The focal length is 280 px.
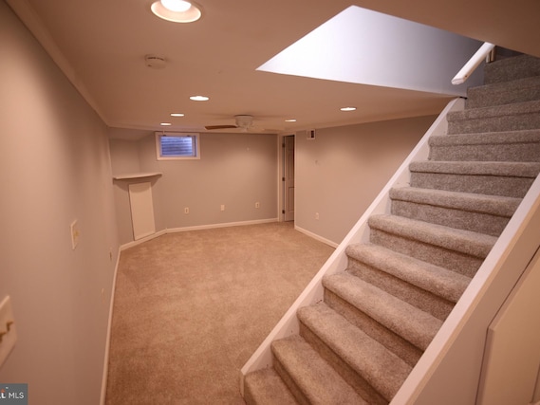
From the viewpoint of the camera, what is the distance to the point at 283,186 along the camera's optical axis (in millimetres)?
6709

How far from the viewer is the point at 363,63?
1.89 meters

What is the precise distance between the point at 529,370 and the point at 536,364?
0.28 feet

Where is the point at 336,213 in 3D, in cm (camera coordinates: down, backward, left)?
(20, -490, -115)

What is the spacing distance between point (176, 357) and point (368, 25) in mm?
2934

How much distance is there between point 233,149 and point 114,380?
472 centimetres

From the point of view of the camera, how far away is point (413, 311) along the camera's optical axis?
1.58 metres

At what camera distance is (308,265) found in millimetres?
4260

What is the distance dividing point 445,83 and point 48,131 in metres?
2.75

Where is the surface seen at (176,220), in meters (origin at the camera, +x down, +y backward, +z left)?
(0.38, -5.90, 1.98)

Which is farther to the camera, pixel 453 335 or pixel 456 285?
pixel 456 285

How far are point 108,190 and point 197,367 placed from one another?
8.31 ft

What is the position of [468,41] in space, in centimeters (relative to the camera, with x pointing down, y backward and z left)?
(-140, -247, -171)

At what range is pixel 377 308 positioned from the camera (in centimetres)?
164

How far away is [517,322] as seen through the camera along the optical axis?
1398 millimetres

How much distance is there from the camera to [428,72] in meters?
2.22

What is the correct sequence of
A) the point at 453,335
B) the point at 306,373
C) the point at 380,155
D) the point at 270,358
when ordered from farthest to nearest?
1. the point at 380,155
2. the point at 270,358
3. the point at 306,373
4. the point at 453,335

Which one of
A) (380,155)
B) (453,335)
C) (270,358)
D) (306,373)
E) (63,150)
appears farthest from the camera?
(380,155)

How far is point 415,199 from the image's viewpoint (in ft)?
6.55

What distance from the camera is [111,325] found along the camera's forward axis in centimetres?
278

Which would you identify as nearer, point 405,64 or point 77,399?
point 77,399

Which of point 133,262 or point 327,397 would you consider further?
point 133,262

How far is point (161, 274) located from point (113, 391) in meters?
1.98
